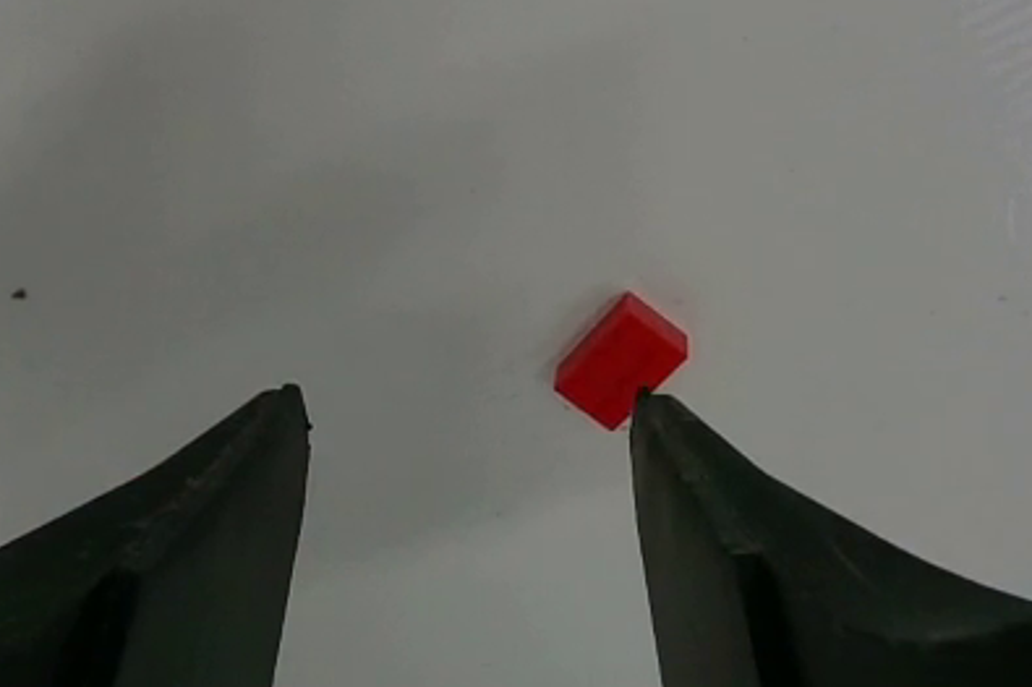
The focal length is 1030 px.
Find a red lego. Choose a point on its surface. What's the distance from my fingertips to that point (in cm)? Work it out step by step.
Where the fingertips would meet: pixel (464, 416), depth ≈ 14.9 cm
Red lego: pixel (633, 351), depth ≈ 20.7 cm
Ahead = object depth - fingertip depth = 20.7 - 14.9 = 5.8 cm
Right of the fingertips ≈ 3.1 cm
Down from the fingertips ≈ -0.6 cm
Straight-line distance = sqrt(ahead^2 + right^2 + down^2) = sqrt(5.8^2 + 3.1^2 + (-0.6)^2) = 6.6 cm
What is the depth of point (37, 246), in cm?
22.3
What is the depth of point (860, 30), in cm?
18.0
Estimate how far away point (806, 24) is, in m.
0.18
